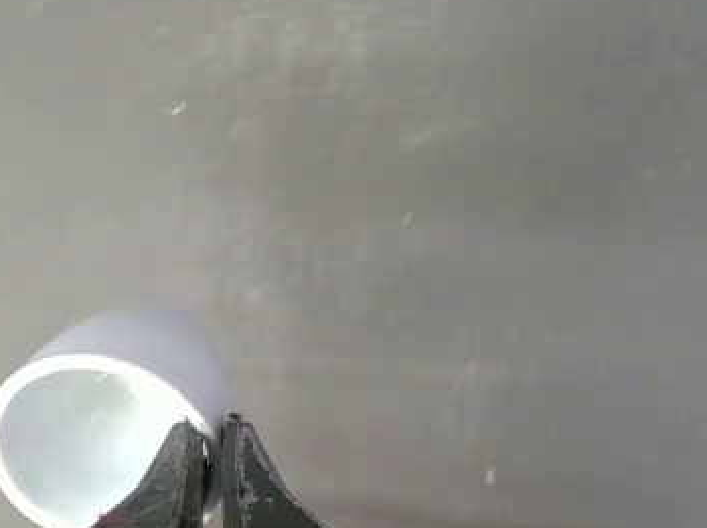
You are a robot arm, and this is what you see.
Query: If I'm looking through this camera, how far away is the spot at (661, 419)? (Unit: cm) Tell me briefly.
Result: 23.1 centimetres, roughly.
Query: If I'm looking through this camera, how far away is the spot at (507, 217)? (Unit: cm) Tell me briefly.
Result: It's 22.3 centimetres away.
Query: What's the distance to the spot at (574, 96) from the camera position? (Unit: cm) Tell me briefly.
Result: Maybe 21.3 centimetres.
Query: Roughly how far is the spot at (574, 96) from the spot at (126, 3) in the actual scene? (Unit: cm) Tell me briefly.
Result: I'd say 12.2 centimetres.
Query: What's the range from the camera to the spot at (622, 237)? (Unit: cm) Tell me briefly.
Result: Roughly 22.0 centimetres from the viewpoint.
Query: So how far away from us is the spot at (379, 128) in this picture? (Unit: cm) Tell me briefly.
Result: The depth is 22.1 centimetres.
